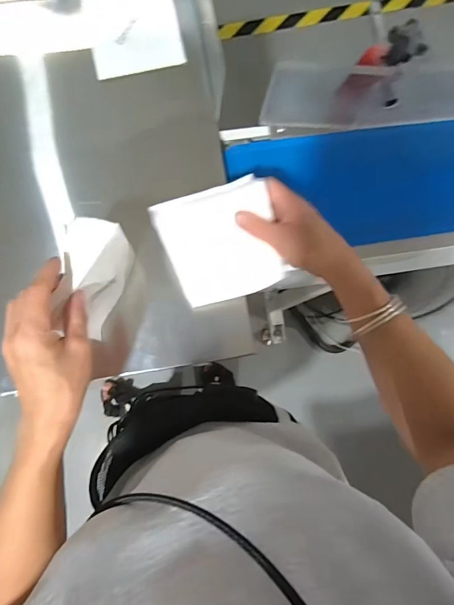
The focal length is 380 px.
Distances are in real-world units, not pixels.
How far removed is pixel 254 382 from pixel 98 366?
0.989 meters

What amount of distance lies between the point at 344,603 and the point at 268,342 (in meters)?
1.200

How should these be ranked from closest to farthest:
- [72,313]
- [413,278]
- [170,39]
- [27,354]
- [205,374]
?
[27,354] → [72,313] → [170,39] → [413,278] → [205,374]

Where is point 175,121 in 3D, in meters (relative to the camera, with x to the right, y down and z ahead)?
(-0.071, -0.239, 0.510)

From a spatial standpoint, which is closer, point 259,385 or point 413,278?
point 413,278

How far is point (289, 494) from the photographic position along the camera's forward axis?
0.752 ft

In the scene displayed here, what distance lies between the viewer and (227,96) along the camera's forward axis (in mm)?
1623

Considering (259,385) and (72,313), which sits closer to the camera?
(72,313)

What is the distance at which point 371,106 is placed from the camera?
0.491 m

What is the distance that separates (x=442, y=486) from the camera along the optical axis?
0.266m

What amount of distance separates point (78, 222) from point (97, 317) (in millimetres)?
119

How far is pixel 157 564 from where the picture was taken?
0.686 ft

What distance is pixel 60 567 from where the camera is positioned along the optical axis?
0.726 ft

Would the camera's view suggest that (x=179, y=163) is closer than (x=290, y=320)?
Yes

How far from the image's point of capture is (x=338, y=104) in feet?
1.733

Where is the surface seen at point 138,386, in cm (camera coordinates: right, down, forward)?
(-31.5, 29.7, 130.5)

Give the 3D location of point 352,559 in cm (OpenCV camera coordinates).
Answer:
(6.1, 12.6, 18.7)

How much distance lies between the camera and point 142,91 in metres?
0.507

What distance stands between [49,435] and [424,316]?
1.114 meters

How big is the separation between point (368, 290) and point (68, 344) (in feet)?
0.937

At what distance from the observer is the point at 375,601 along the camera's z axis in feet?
0.553

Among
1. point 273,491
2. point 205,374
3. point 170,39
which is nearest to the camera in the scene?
point 273,491

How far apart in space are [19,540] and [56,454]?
0.235ft
